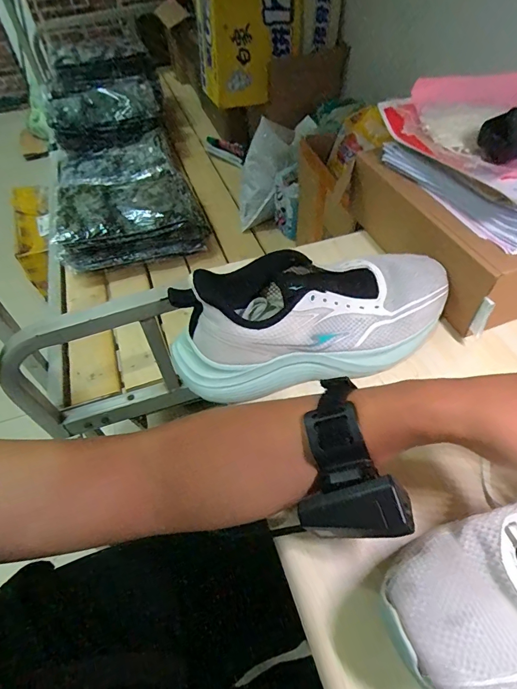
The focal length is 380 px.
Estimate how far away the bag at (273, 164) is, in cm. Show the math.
Endpoints: (307, 116), (253, 228)
Physical size ≈ 33.2 cm
Size in the image = √((307 - 253)² + (228 - 116)²) = 124 px
Distance from the camera = focal length · physical size / size in the image = 380 · 33.2 / 124 = 101.7 cm
